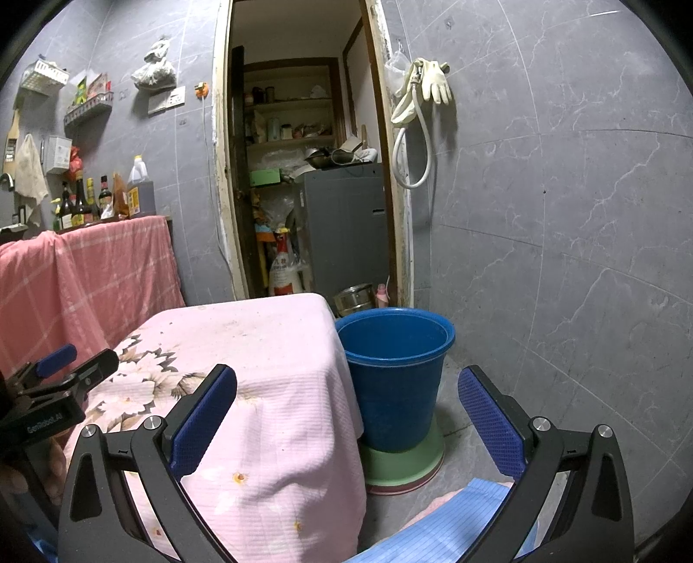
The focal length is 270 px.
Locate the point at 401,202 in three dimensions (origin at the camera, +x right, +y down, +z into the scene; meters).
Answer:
(0.244, -0.368, 1.072)

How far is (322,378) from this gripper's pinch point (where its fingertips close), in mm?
210

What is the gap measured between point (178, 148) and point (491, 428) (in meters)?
1.156

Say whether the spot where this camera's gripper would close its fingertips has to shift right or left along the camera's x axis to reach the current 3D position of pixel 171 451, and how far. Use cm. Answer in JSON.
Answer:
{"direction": "left", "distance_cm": 5.2}

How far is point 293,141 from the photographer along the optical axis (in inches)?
78.37

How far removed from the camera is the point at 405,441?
1.716 feet

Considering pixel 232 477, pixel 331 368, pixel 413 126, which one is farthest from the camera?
pixel 413 126

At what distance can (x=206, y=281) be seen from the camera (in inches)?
38.10

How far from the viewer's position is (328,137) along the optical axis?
2.066 meters

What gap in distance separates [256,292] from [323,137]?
56.70 inches

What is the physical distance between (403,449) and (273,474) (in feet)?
1.425

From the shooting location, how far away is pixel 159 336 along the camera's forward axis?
44.2 centimetres

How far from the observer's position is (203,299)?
0.982 meters

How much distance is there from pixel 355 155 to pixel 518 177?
1.215 m

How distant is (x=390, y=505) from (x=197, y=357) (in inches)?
23.34

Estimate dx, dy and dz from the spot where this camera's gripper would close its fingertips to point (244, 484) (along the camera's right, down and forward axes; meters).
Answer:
(-0.090, 0.139, 0.049)

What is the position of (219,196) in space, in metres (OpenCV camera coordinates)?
(-0.472, -0.351, 0.893)

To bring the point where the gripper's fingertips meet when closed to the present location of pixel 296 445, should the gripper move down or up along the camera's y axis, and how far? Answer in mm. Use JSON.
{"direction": "down", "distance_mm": 137}

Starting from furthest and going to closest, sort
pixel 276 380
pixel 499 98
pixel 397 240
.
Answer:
pixel 397 240, pixel 499 98, pixel 276 380

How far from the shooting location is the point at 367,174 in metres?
1.373

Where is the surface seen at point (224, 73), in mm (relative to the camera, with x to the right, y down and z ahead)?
(-489, -881, 740)

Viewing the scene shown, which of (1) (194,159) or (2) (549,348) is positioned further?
(1) (194,159)

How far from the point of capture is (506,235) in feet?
2.194

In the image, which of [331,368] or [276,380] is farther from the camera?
[331,368]

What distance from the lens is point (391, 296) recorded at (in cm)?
132.1

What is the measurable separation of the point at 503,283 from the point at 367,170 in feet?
3.201
